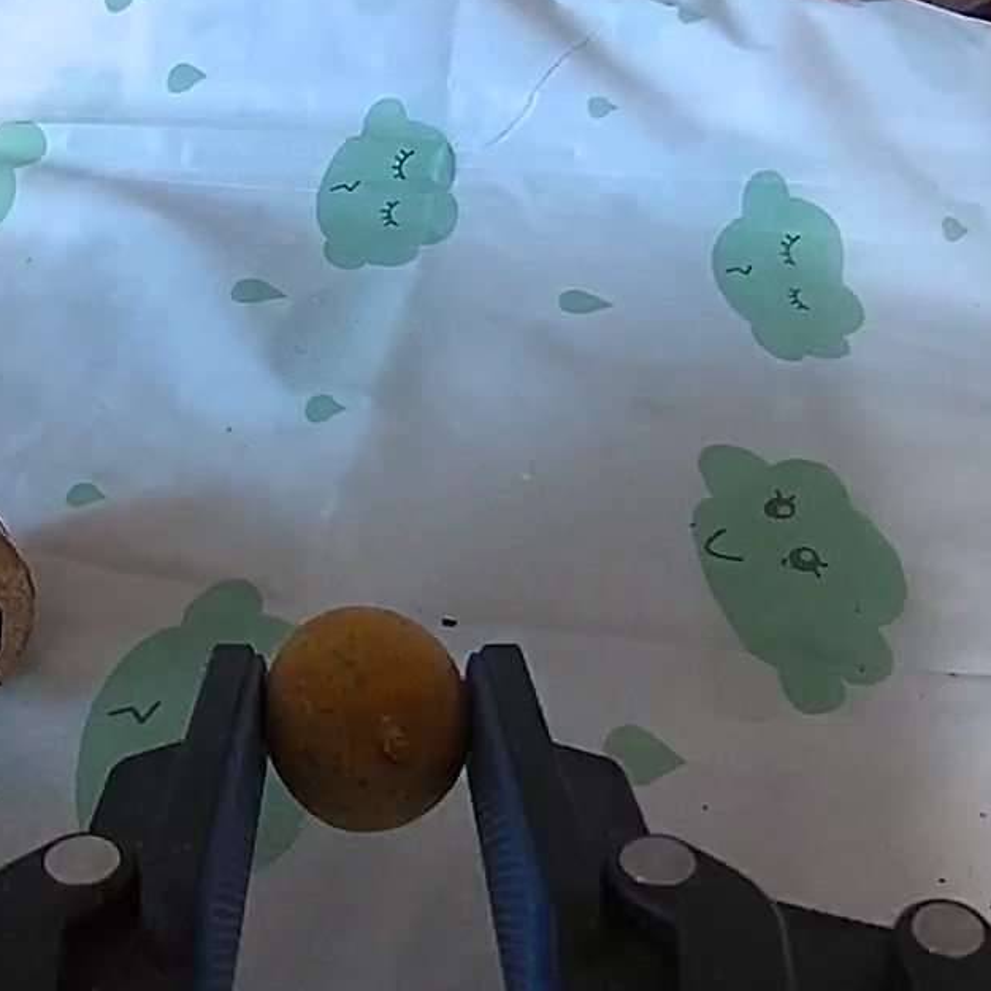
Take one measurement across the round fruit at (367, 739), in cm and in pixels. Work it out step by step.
Physical size ≈ 2.7 cm
Edge pixels: (367, 608), (367, 833)
Apparent size = 833 - 608 = 225 px
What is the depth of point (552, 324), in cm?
24.4
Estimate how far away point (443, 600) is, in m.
0.178
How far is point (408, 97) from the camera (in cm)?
29.9
